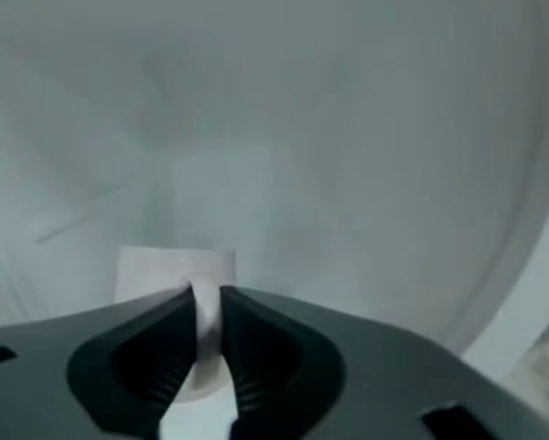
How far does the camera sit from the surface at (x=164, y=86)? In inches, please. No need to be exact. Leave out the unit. 7
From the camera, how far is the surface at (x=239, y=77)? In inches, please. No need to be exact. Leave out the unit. 8
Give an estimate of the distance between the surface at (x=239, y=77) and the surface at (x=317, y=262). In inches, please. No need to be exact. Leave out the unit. 9
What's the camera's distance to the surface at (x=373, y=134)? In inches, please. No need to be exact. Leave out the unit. 11
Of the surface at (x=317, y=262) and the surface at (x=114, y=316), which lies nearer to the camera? surface at (x=114, y=316)
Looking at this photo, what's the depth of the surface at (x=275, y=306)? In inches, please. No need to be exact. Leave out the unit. 4
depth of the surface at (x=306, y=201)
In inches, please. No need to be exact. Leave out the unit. 10
